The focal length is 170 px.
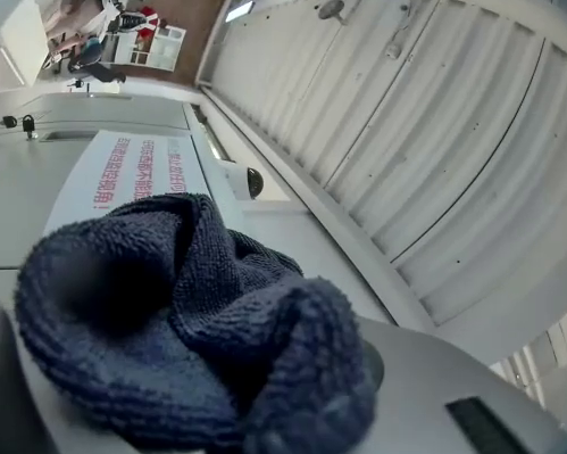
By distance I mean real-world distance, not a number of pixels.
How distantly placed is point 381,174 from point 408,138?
0.290 meters

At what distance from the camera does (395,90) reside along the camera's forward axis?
840 millimetres

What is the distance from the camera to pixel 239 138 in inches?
68.39

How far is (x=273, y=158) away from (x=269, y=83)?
1.196 m

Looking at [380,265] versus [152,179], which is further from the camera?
[380,265]

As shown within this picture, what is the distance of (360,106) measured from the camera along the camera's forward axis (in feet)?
3.441

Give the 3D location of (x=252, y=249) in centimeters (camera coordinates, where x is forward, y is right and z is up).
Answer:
(12.1, -2.2, -1.6)

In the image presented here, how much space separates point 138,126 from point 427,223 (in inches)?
50.16

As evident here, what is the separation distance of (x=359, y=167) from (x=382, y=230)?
18.09 inches

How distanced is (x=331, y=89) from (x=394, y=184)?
963 mm

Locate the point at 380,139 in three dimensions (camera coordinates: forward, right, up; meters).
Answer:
(1.000, 0.655, 0.577)

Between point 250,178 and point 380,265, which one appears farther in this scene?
point 380,265

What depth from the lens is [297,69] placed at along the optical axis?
1.417m

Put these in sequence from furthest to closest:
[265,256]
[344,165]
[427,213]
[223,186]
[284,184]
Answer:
1. [284,184]
2. [344,165]
3. [427,213]
4. [223,186]
5. [265,256]

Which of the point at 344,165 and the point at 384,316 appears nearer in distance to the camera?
the point at 384,316

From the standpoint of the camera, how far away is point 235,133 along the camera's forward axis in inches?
70.73

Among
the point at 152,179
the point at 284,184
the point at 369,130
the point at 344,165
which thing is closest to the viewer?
the point at 152,179

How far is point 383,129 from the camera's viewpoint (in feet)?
3.185

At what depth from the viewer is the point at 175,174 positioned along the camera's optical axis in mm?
178

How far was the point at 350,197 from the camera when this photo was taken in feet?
3.987

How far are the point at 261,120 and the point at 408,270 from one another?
2.174 meters

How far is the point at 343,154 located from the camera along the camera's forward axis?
3.995 ft

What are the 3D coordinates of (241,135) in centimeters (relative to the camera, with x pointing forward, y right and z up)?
(180.1, -47.8, 105.3)
